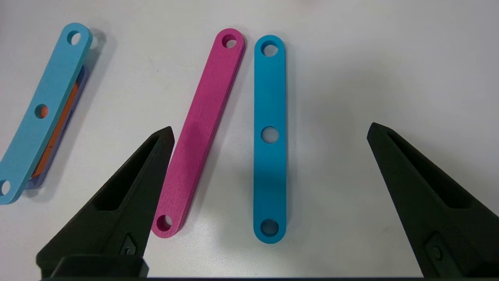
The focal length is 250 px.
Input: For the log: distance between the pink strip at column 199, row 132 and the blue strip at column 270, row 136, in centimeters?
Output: Approx. 4.1 centimeters.
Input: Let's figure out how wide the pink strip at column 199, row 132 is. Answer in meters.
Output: Approx. 0.020 meters.
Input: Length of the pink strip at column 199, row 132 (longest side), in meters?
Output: Approx. 0.127 meters.
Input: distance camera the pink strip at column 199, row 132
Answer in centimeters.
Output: Approx. 14.6 centimeters.
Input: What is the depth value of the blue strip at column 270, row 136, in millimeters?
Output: Approx. 148 millimeters.
